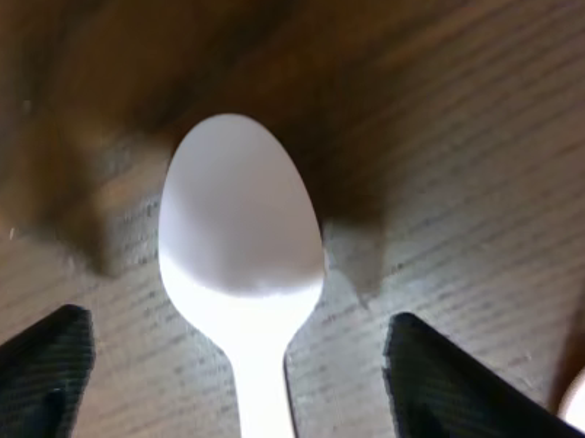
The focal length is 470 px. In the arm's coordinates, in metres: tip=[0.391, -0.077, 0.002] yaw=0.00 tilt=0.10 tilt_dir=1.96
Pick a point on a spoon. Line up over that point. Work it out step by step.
Spoon: pixel (242, 253)
Going straight down, the gripper lands at: (237, 310)
Offset right in the picture ≈ 0.001 m
Offset up in the picture ≈ 0.015 m
Picture right, in the arm's axes = (cos(yaw), sin(yaw)) = (cos(0.00), sin(0.00)) = (1.000, 0.000)
Picture up, in the arm's axes = (-sin(yaw), cos(yaw)) = (0.000, 1.000)
Move = offset right × picture right + offset up × picture up = 0.001 × (1.000, 0.000) + 0.015 × (0.000, 1.000) = (0.001, 0.015) m
New position = tip + move = (0.391, -0.077) + (0.001, 0.015) = (0.392, -0.062) m
Distance to move = √(0.001² + 0.015²) = 0.015 m
Lined up already (within 0.02 m)? 0.015 < 0.02, so yes
